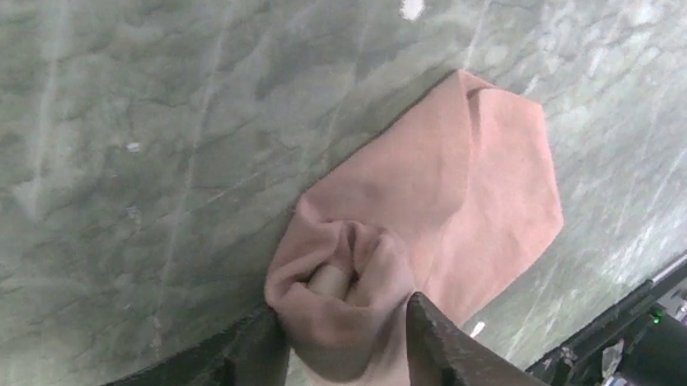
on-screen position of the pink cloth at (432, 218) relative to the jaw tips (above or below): Above.
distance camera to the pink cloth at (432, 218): 6.1 inches.
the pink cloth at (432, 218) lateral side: Right.
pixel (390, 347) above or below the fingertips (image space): Below.
